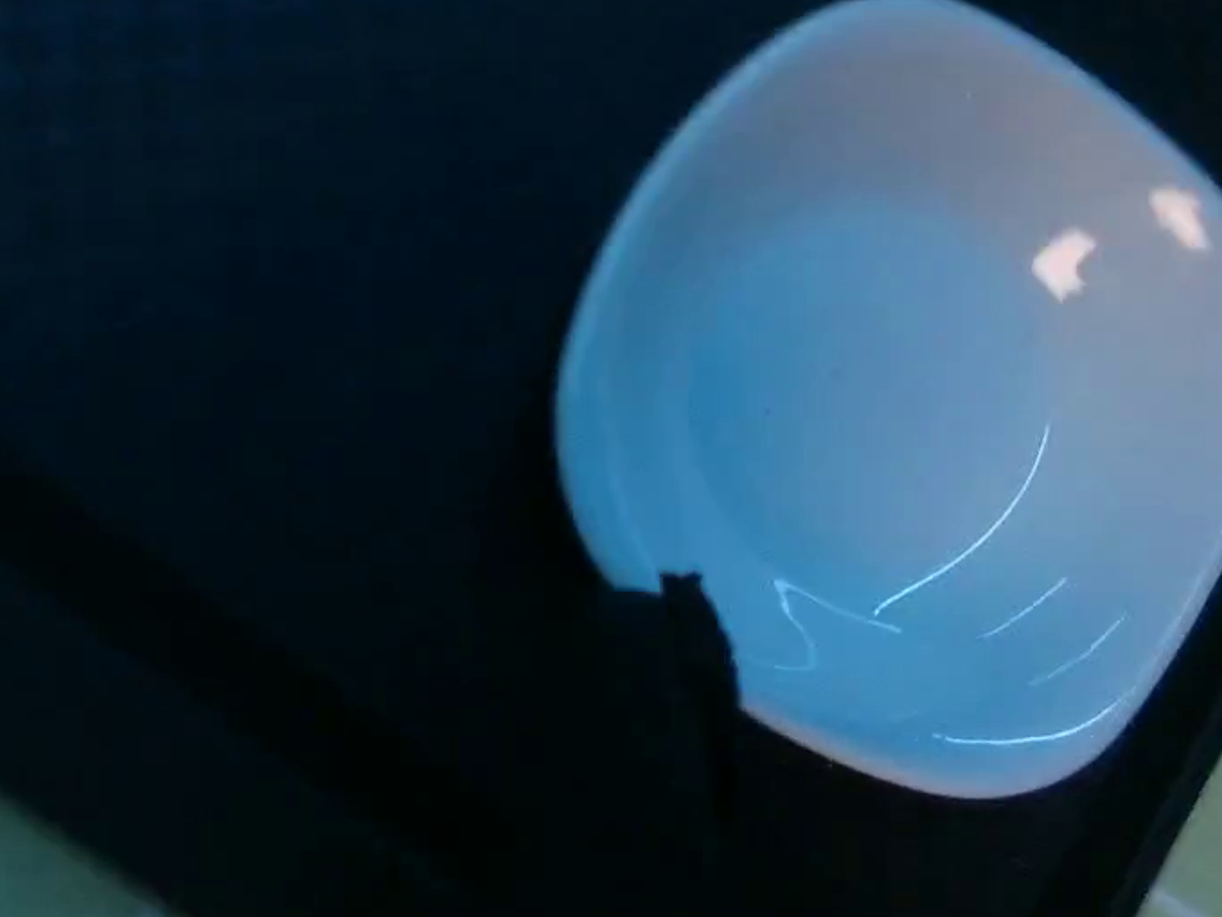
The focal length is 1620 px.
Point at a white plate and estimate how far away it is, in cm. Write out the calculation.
Pixel: (933, 346)
Endpoints: (742, 690), (1103, 89)
Apparent size = sqrt((1103 - 742)^2 + (690 - 89)^2) = 701 px
Actual size: about 13.6 cm
Distance = focal length * actual size / apparent size = 1620 * 13.6 / 701 = 31.4 cm
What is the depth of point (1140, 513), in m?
0.30
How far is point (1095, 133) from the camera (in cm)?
31.4
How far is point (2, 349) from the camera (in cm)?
28.2
